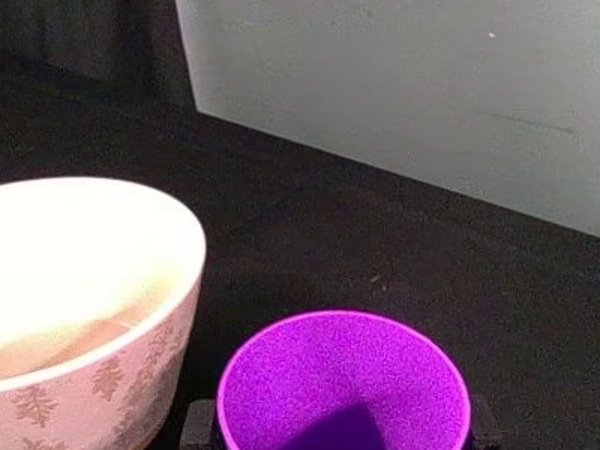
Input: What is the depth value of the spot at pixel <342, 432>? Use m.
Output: 0.171 m
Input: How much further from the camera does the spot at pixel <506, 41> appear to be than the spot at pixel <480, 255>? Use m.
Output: 0.288 m
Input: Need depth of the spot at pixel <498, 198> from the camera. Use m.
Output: 0.728 m
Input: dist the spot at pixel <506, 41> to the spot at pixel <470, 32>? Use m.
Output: 0.042 m
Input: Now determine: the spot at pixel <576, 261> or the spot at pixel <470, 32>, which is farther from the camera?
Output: The spot at pixel <470, 32>
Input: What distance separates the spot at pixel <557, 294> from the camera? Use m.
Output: 0.321 m
